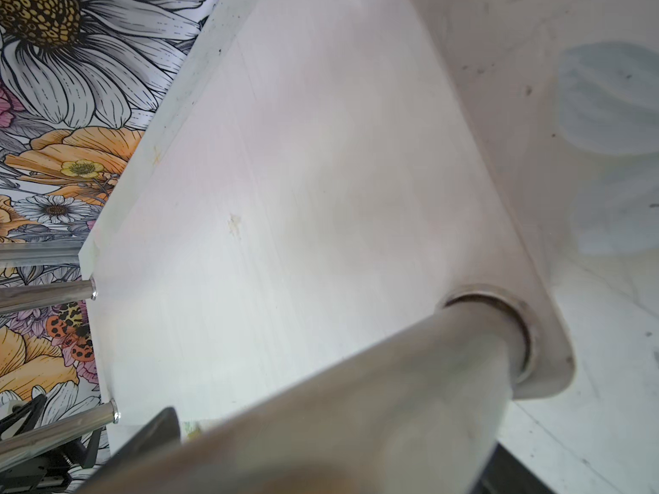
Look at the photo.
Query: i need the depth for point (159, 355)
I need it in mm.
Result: 262
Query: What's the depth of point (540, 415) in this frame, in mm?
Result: 148
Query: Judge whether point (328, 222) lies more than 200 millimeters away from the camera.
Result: Nope.
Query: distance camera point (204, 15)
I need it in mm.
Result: 323
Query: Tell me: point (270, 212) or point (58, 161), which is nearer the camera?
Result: point (270, 212)
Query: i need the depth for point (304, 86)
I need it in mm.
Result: 142
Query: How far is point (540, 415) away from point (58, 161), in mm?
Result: 652
